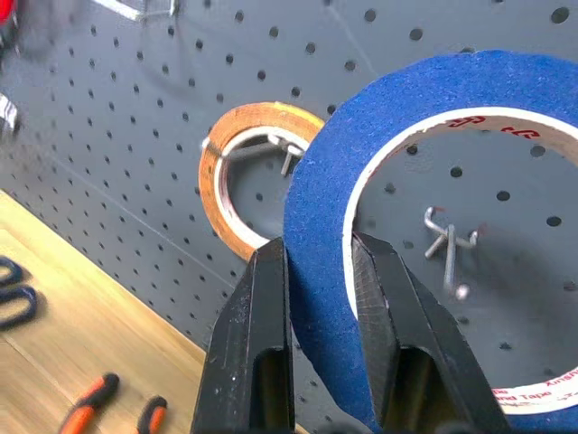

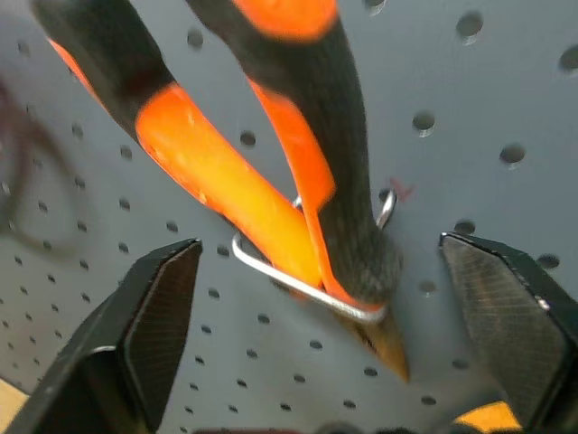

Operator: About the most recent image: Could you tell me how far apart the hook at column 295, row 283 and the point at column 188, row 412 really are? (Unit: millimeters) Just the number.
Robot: 167
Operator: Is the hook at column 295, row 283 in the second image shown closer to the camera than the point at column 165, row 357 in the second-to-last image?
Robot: Yep
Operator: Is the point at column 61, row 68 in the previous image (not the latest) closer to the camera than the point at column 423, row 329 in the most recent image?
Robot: Nope
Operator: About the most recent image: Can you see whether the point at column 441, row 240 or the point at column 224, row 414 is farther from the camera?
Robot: point at column 224, row 414
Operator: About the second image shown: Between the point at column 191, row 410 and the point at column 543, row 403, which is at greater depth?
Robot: point at column 191, row 410
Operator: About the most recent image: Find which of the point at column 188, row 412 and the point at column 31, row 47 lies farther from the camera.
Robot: point at column 188, row 412
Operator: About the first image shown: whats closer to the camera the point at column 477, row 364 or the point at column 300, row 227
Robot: point at column 477, row 364
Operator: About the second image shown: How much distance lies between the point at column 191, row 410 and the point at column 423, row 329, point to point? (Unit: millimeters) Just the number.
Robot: 148
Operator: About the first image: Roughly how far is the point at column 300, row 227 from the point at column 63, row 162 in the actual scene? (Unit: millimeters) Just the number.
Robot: 344
